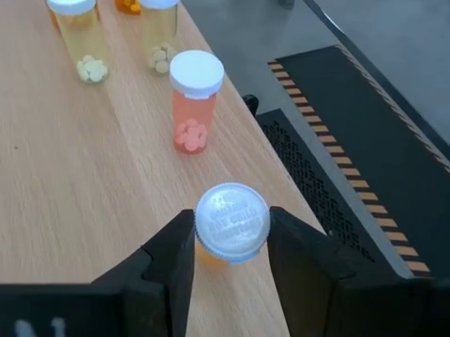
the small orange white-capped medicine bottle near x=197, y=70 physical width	2.3 centimeters
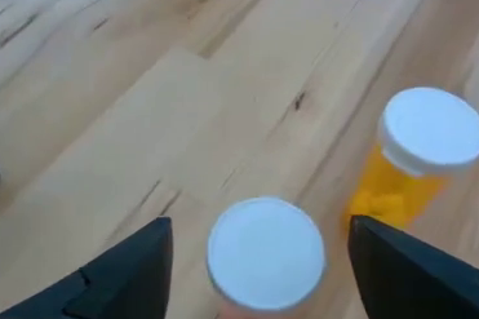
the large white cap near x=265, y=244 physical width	2.5 centimeters
